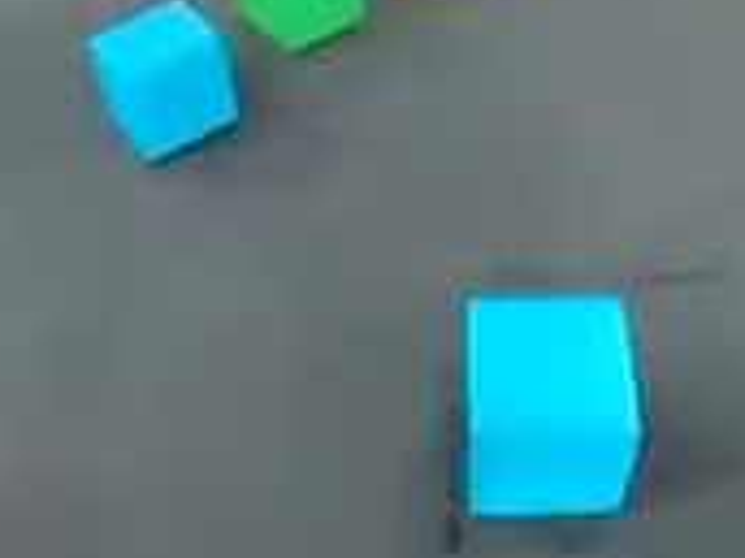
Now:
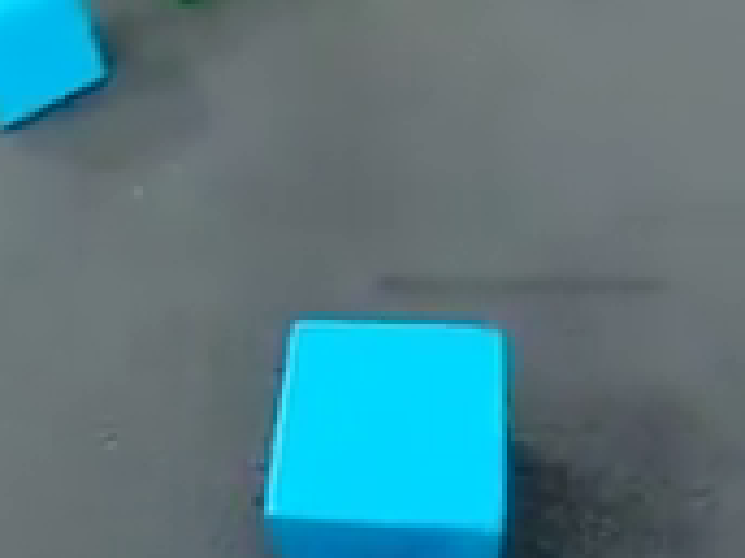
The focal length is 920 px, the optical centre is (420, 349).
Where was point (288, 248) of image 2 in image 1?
[413, 259]
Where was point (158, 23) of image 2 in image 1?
[268, 72]
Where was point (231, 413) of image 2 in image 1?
[387, 387]
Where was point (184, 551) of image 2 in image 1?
[363, 494]
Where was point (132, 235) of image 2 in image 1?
[278, 251]
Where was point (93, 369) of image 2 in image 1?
[263, 359]
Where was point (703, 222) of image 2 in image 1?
[740, 230]
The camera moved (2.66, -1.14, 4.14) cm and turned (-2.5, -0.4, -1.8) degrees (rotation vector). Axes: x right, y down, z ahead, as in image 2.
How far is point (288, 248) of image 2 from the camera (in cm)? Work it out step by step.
Same point in image 1: (413, 259)
Lens distortion: small
Without the rotation = (413, 259) rotated by (2.5, 0.4, 1.8) degrees = (423, 218)
Parallax in x = 423 - 288 = 135 px
Pixels from centre = 423 - 420 = 3 px
Depth = (focal length × move right - pixels from centre × move ahead) / parallax = (920 × 2.66 - 3 × 4.14) / 135 = (2447.2 - 12.42) / 135 = 2434.78 / 135 = 18.0 cm
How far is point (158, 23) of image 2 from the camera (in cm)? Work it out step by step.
Same point in image 1: (268, 72)
Lens distortion: too large to triangulate
Depth ≈ 22.4 cm
